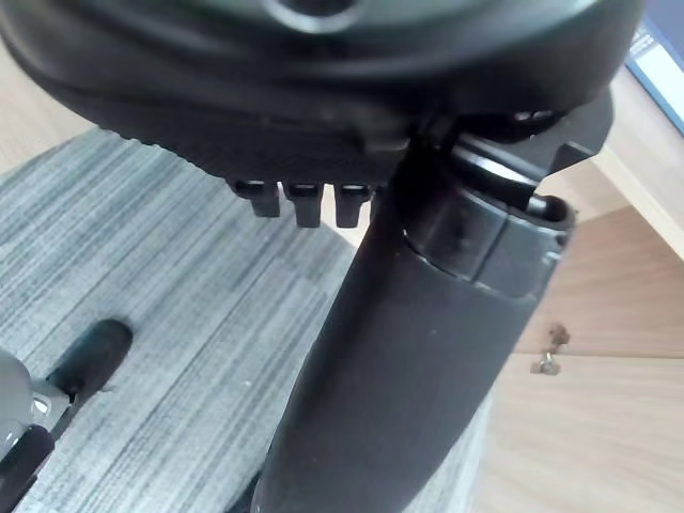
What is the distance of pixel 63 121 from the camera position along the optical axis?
0.456 m

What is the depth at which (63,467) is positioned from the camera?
45.4 centimetres

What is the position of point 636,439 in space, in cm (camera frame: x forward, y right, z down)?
(43.6, 38.6, 22.9)

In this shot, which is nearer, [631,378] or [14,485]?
[14,485]

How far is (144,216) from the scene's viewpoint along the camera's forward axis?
55.3 centimetres

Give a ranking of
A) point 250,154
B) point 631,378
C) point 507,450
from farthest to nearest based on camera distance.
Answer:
1. point 507,450
2. point 631,378
3. point 250,154

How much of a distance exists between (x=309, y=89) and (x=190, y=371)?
59.4 cm

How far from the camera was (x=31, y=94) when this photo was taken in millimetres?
388

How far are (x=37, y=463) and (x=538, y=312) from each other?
79.4 centimetres

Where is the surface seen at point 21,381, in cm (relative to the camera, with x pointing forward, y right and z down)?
(29.3, -30.8, 10.0)

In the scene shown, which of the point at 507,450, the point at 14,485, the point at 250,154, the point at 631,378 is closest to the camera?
the point at 250,154

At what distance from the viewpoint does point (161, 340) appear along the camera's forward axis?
1.735 feet

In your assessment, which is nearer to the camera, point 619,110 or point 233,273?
point 619,110

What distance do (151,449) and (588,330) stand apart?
75.5 cm

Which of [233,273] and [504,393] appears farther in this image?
[504,393]

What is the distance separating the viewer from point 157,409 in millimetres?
509

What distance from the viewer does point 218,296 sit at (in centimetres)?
57.2

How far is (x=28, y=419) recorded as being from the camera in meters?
0.296

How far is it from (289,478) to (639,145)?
1.331 ft

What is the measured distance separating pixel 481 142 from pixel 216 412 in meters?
0.607

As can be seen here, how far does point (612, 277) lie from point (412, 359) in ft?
2.323

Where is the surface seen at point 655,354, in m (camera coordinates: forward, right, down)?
(0.466, 0.439, 0.119)

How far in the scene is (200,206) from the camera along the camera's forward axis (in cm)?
59.0
